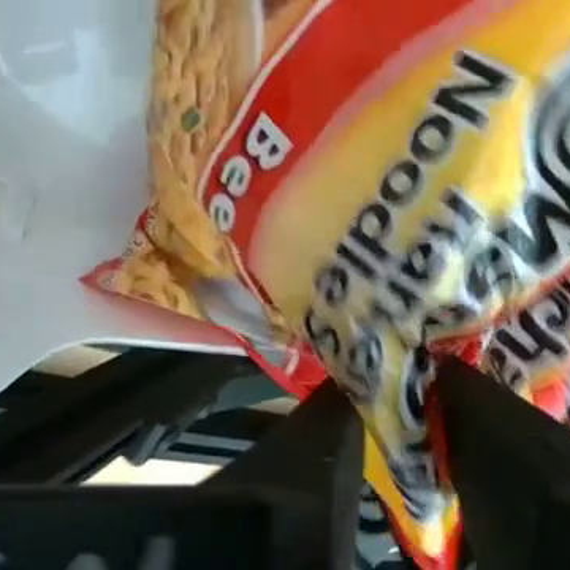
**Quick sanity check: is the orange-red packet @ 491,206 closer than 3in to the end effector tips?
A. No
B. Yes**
B. Yes

